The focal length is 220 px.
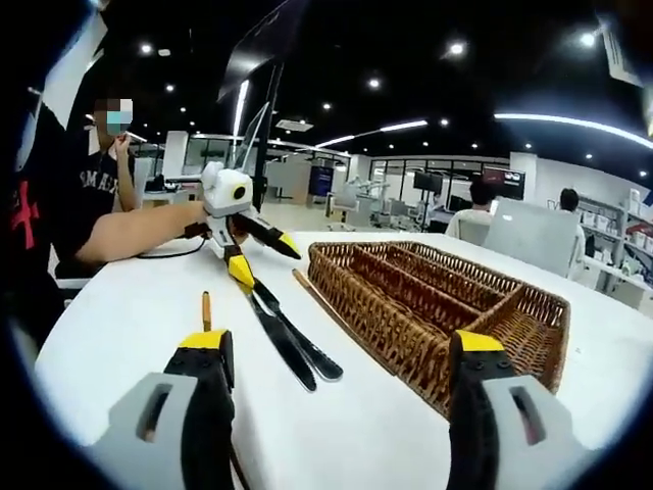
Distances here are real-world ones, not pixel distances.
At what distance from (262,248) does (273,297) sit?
0.212 metres

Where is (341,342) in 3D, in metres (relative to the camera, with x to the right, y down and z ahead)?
(0.004, 0.107, 0.200)

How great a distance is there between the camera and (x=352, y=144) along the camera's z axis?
5350 millimetres

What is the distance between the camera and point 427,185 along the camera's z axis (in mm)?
3770

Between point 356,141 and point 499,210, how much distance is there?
5.047m

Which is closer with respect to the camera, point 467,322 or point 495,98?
point 467,322

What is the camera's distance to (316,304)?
26.6 centimetres

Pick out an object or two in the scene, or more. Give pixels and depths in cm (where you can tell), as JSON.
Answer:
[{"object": "bare forearm", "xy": [133, 233]}, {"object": "knives", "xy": [288, 339], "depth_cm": 18.7}, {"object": "tray", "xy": [408, 337], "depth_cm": 14.7}]

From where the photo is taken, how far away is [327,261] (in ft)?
0.882

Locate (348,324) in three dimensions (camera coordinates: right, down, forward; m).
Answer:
(0.012, 0.095, 0.222)

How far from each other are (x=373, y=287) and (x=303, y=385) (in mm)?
198

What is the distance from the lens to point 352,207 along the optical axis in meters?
4.443

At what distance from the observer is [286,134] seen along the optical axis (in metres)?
5.176

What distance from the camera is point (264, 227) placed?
0.340 meters

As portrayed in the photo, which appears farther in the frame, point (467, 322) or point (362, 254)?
point (362, 254)

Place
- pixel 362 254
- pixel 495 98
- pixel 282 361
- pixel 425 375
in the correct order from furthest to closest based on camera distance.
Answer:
1. pixel 495 98
2. pixel 362 254
3. pixel 282 361
4. pixel 425 375

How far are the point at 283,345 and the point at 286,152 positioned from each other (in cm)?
587.6

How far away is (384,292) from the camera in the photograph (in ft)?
0.974
